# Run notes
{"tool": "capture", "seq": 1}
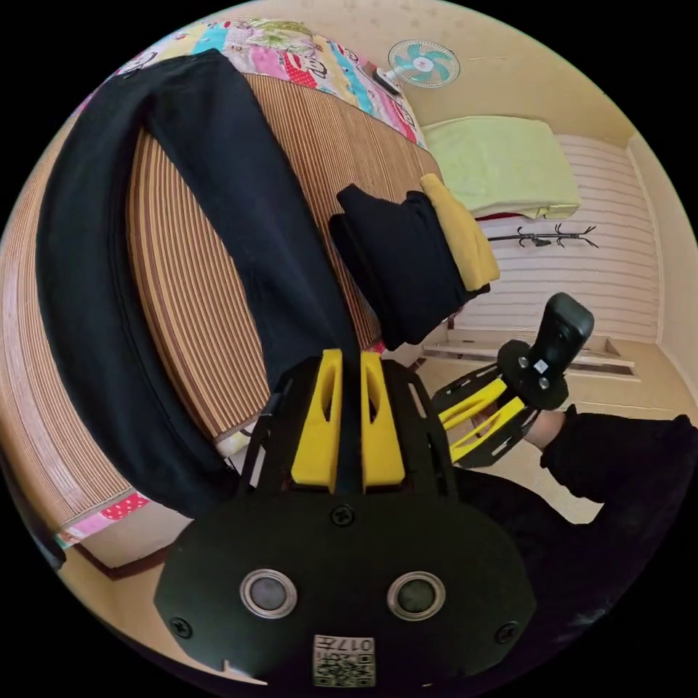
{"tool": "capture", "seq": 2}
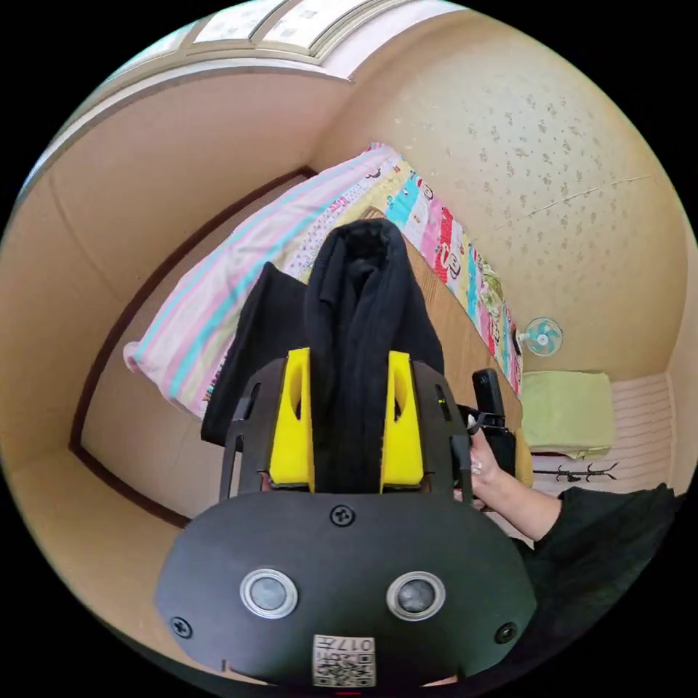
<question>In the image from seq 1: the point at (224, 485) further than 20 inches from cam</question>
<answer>No</answer>
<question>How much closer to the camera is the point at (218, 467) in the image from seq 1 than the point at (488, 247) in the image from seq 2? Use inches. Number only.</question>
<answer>38.4</answer>
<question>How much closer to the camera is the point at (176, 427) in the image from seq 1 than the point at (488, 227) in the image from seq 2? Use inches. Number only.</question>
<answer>35.4</answer>
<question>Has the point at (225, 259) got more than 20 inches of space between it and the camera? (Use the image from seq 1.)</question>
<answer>No</answer>
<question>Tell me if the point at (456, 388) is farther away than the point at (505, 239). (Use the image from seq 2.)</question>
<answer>No</answer>
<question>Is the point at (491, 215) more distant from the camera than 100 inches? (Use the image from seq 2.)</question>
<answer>No</answer>
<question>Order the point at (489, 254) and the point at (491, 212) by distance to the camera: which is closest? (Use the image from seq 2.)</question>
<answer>point at (491, 212)</answer>
